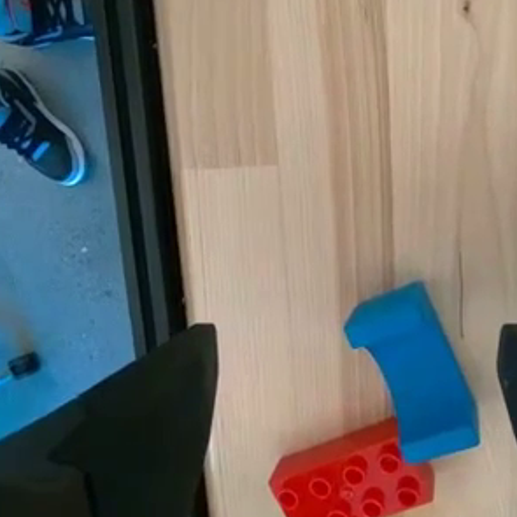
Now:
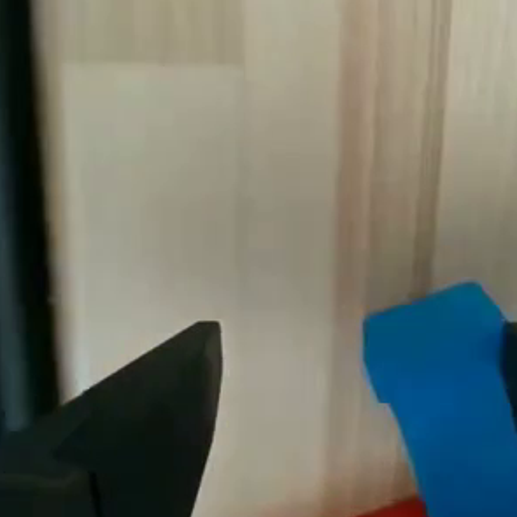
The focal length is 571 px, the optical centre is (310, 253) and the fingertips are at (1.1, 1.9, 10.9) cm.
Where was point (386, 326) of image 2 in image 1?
[369, 309]
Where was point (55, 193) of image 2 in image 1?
[184, 245]
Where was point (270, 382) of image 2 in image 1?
[306, 345]
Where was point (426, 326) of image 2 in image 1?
[387, 307]
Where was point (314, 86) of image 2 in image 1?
[317, 171]
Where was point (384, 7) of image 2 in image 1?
[352, 118]
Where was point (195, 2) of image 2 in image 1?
[250, 132]
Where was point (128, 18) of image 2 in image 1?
[216, 143]
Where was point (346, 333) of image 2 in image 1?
[346, 316]
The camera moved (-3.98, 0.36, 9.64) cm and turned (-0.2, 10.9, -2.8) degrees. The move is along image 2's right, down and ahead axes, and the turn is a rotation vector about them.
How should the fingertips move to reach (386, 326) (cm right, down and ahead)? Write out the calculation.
In image 1: (369, 309)
Lens distortion: small
With the camera's turn undone = (369, 309) rotated by (0.2, -10.9, 2.8) degrees = (257, 307)
Shift in x = 257 - 386 = -129 px
Pixels from centre = 257 - 310 = -53 px
Depth = (focal length * move right - pixels from centre * move ahead) / shift = (571 * (-3.98) - (-53) * 9.64) / (-129) = (-2272.58 - (-510.92)) / (-129) = -1761.66 / (-129) = 13.7 cm
Right of the camera = (x - centre x) * depth / focal length = (386 - 310) * 13.7 / 571 = 1.8 cm
Down from the camera = (y - centre y) * depth / focal length = (326 - 253) * 13.7 / 571 = 1.8 cm
From the fingertips = (right, down, depth) - fingertips = (1.8, 1.8, 13.7) - (1.1, 1.9, 10.9) = (0.7, -0.1, 2.8) cm
Between the fingers? no
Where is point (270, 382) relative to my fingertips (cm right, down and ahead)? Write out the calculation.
In image 1: (306, 345)
Lens distortion: small
With the camera's turn undone = (306, 345) rotated by (0.2, -10.9, 2.8) degrees = (191, 342)
Shift in x = 191 - 270 = -79 px
Pixels from centre = 191 - 310 = -119 px
Depth = (focal length * move right - pixels from centre * move ahead) / shift = (571 * (-3.98) - (-119) * 9.64) / (-79) = (-2272.58 - (-1147.16)) / (-79) = -1125.42 / (-79) = 14.2 cm
Right of the camera = (x - centre x) * depth / focal length = (270 - 310) * 14.2 / 571 = -1.0 cm
Down from the camera = (y - centre y) * depth / focal length = (382 - 253) * 14.2 / 571 = 3.2 cm
From the fingertips = (right, down, depth) - fingertips = (-1.0, 3.2, 14.2) - (1.1, 1.9, 10.9) = (-2.1, 1.3, 3.3) cm
Between the fingers? no
